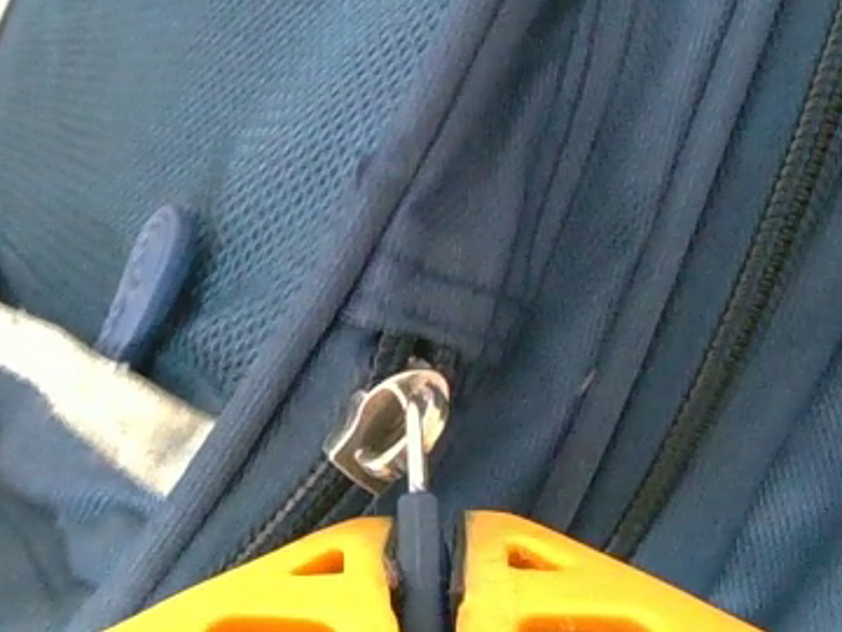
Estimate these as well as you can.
Query: From end to end, how long is the metal zipper slider at (368, 450)? Tell me briefly.
Result: Estimated 1.4 cm.
